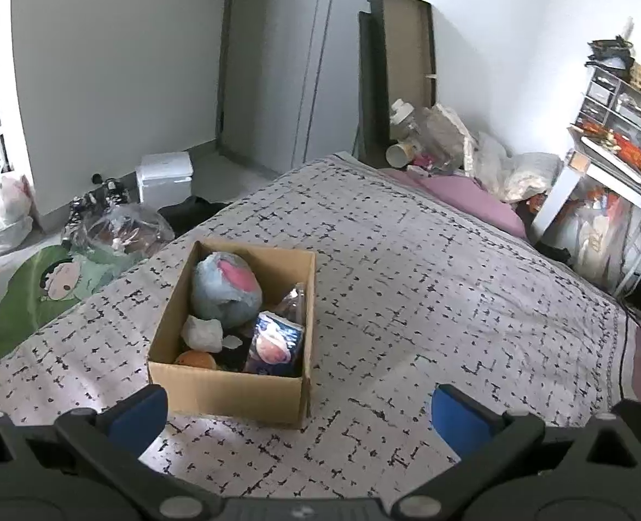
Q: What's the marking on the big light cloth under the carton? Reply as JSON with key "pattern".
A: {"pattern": "dark, irregular crackle-like marks on a pale background"}
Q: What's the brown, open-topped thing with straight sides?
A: It's a cardboard box.
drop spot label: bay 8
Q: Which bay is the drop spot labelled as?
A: The drop spot is labelled bay 8.
Q: So how far away from us is the point at [226, 287] in this picture?
A: About 17.8 inches
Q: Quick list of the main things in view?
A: There's an open box of mixed items on a bed, plastic bags, a pink pillow-like item, a white lidded bin, a small drawer unit and the gripper's jaws.
